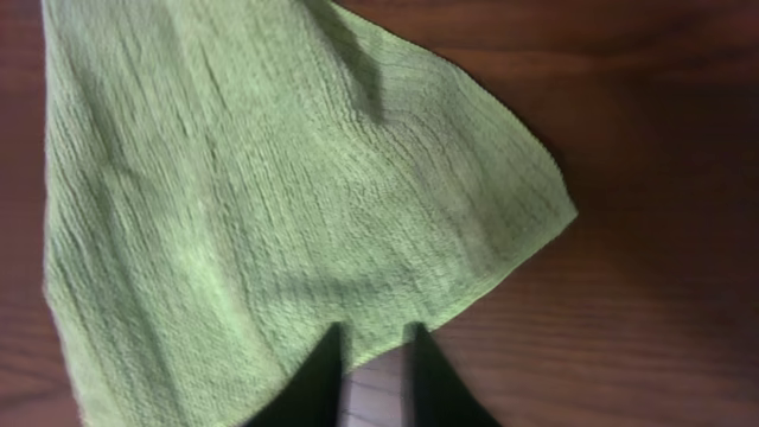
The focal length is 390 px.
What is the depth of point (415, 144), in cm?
18.0
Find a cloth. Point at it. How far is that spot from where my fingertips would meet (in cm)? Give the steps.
Where the fingertips would meet: at (375, 353), depth ≈ 9.5 cm
Cloth: at (301, 185), depth ≈ 20.8 cm
Ahead = object depth − fingertip depth = 20.8 − 9.5 = 11.3 cm
Right of the fingertips ≈ -4.0 cm
Down from the fingertips ≈ -4.9 cm
Straight-line distance = √(ahead² + right² + down²) = √(11.3² + (-4.0)² + (-4.9)²) = 12.9 cm
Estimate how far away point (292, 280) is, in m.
0.199
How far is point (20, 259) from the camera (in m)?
0.236
